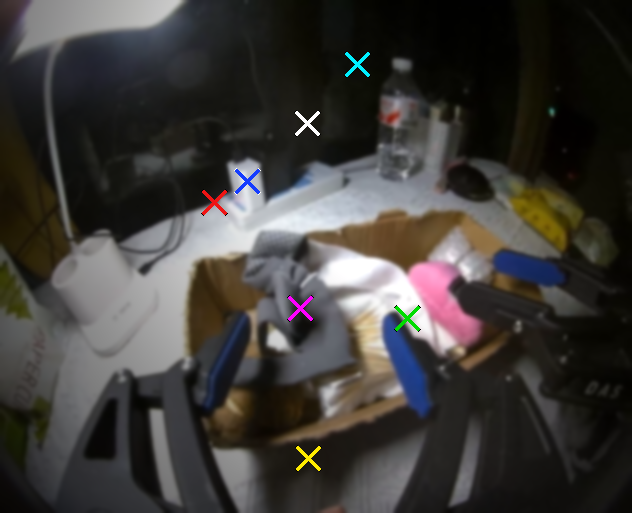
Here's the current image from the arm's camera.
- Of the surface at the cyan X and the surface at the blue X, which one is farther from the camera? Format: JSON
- {"value": "surface at the cyan X"}
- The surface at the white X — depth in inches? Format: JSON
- {"value_in": 16.0}
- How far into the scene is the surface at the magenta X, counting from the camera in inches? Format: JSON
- {"value_in": 5.7}
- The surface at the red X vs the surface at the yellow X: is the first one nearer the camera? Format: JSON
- {"value": false}
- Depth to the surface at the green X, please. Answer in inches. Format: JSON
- {"value_in": 6.1}
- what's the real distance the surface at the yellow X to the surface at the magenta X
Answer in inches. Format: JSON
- {"value_in": 4.3}
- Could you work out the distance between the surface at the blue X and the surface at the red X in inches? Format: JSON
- {"value_in": 4.0}
